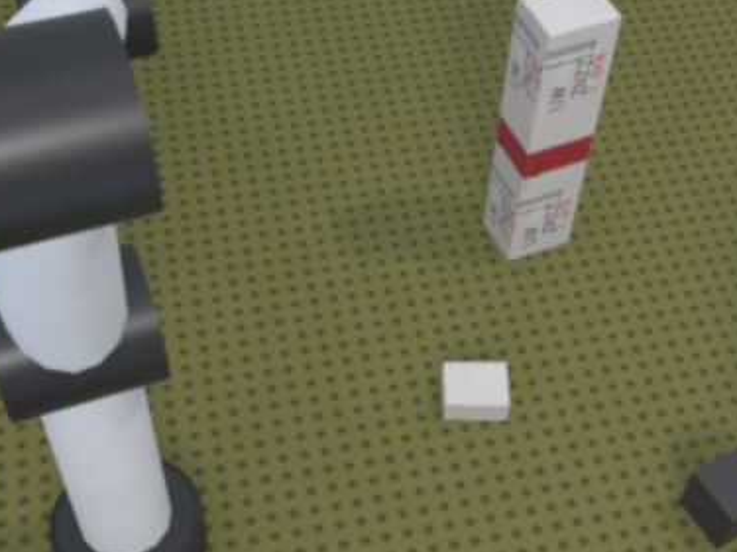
How far away from the viewer does the cube at (730, 497) sit in centimeters? Leave out the unit.
64.6
depth of the point at (692, 499)
Report lengths in centimeters. Leave out the unit.
66.7
The point at (456, 411) is how far from the camera in centimeters? Leave out the unit.
70.6
Estimate how far from the lens the point at (394, 244) is. Report lengths in centimeters. Leave out the unit.
79.4
Could you estimate how far the point at (160, 541) is from the camera in centimeters? Leave out the unit.
62.5
I'd like the distance from the camera to the point at (460, 433). Report lengths in centimeters. Leave out the unit.
70.8
The point at (456, 411) from the cube at (730, 497), distance in centimeters? Leave out the unit.
16.0
